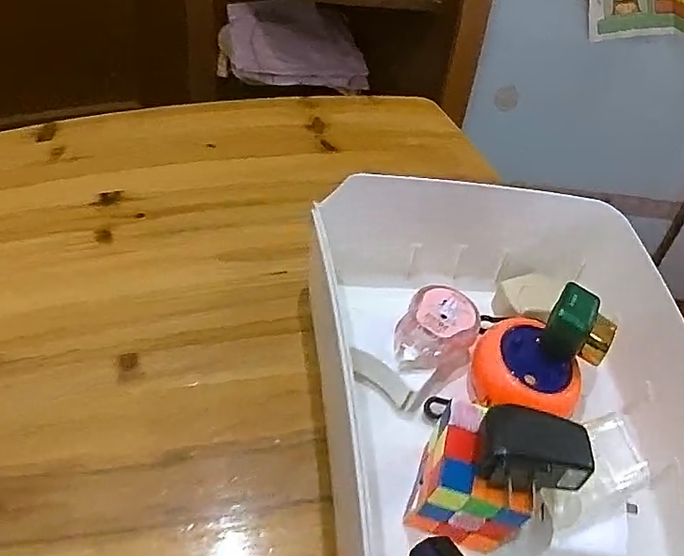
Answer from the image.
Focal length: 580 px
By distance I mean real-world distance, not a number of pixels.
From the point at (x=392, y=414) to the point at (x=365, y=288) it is 10 cm.
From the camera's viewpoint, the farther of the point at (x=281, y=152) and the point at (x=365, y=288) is the point at (x=281, y=152).
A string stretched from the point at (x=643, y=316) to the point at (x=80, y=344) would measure 39 cm.
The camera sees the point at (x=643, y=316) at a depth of 38 cm.
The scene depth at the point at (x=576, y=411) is 38 cm.
